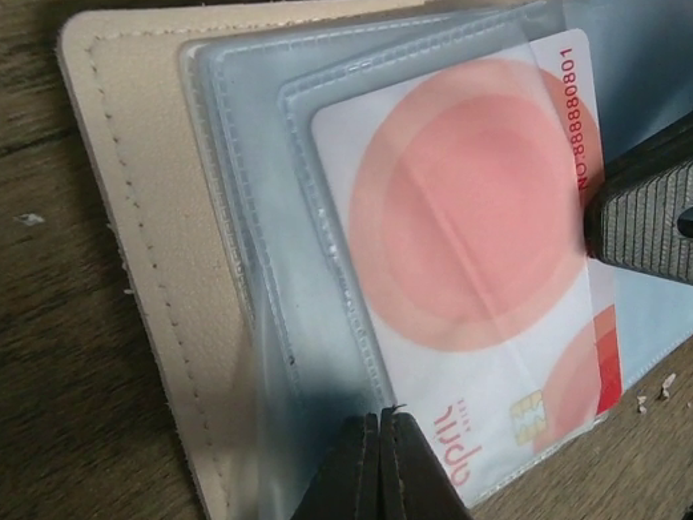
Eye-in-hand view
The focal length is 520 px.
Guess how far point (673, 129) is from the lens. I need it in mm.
About 100 mm
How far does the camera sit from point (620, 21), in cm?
About 10.4 cm
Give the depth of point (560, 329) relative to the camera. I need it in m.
About 0.106 m
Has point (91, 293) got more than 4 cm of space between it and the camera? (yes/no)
Yes
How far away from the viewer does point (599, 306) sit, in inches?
About 4.4 in
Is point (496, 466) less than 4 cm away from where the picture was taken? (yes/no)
No
